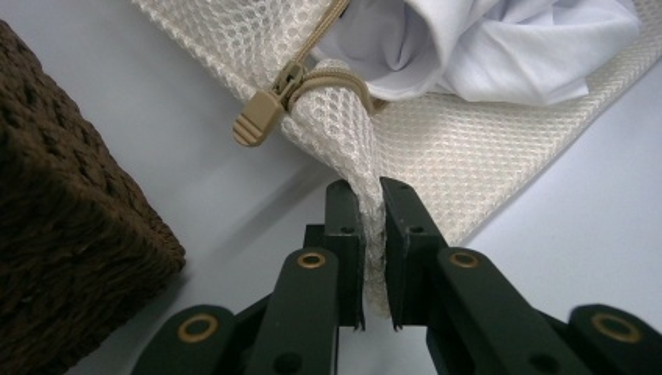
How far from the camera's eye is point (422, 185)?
0.431ft

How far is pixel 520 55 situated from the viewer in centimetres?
13.7

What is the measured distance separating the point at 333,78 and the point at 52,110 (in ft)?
0.28

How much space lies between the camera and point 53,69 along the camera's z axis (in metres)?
0.15

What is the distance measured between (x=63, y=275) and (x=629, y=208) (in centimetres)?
20.1

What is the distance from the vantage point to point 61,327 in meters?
0.09

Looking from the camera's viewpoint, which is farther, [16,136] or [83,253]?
[83,253]

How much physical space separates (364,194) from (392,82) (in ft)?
0.19

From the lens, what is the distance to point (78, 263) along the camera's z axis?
0.260 ft

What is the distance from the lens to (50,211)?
2.57 inches

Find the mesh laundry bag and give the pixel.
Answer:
(484, 147)

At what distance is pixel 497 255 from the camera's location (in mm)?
124

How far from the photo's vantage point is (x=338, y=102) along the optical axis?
9.3cm

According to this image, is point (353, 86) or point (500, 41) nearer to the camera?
point (353, 86)

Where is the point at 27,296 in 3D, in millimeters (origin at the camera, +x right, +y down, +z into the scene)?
(-67, 24, 74)

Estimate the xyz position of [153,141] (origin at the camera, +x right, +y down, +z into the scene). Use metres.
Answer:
(-0.072, -0.019, 0.137)

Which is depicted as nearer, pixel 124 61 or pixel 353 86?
pixel 353 86

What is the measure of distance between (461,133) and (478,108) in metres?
0.02
